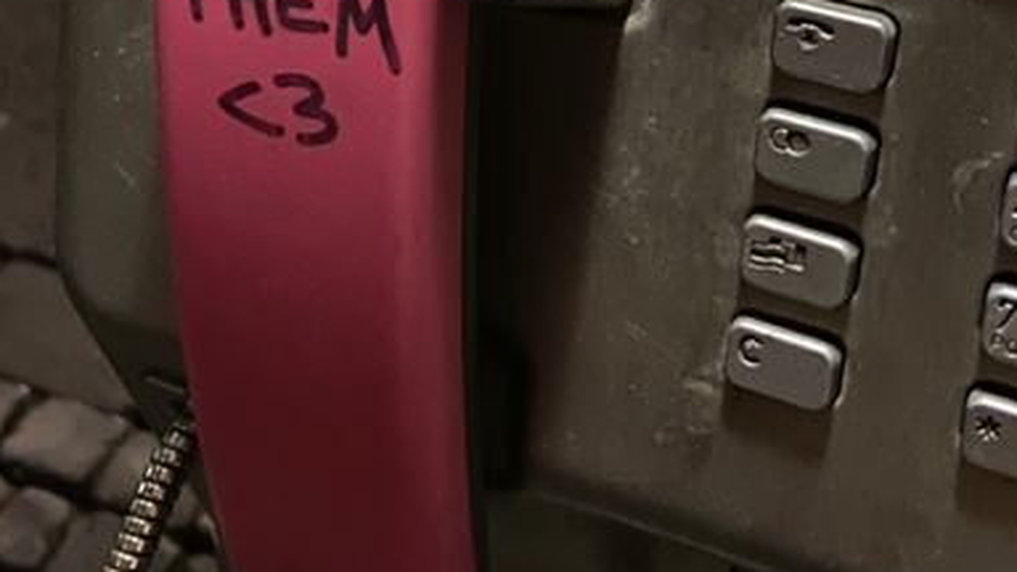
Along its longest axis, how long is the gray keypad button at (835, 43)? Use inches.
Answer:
Approx. 0.9 in.
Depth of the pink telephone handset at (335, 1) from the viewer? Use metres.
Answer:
Approx. 0.517 m.
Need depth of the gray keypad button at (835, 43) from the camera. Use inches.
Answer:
Approx. 20.5 in.
